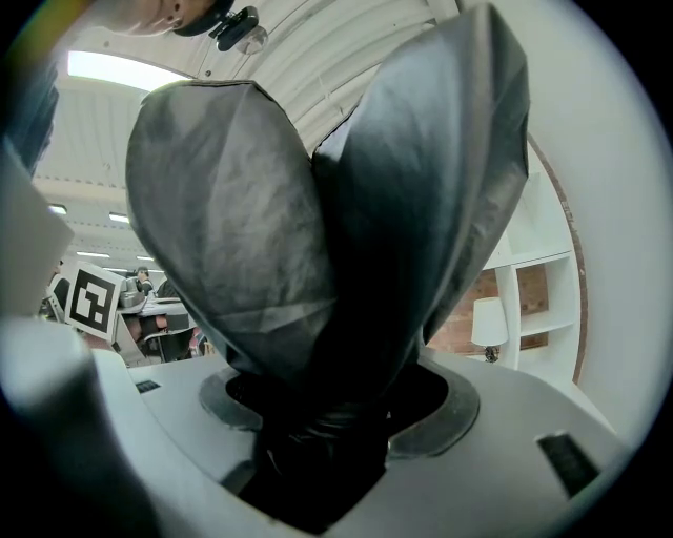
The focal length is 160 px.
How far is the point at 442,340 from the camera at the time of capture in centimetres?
74.7

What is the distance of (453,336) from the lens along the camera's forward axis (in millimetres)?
712

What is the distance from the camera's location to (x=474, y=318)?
1.722 feet
